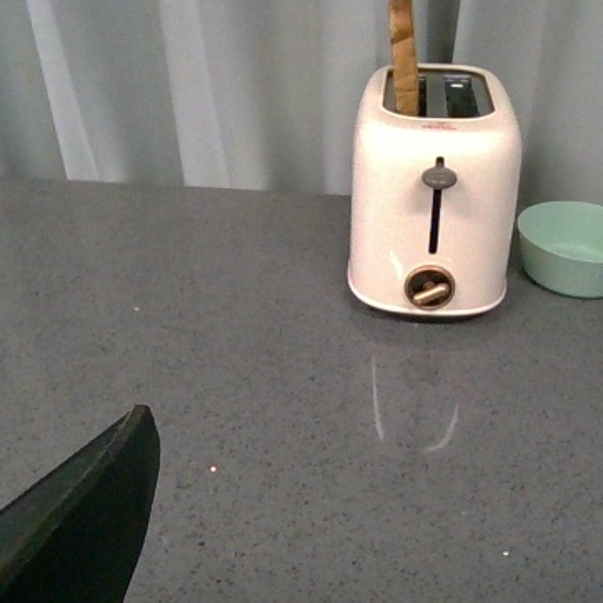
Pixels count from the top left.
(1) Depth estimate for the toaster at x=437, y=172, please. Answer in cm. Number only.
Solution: 46.1
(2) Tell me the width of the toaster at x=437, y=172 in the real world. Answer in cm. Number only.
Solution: 12.5
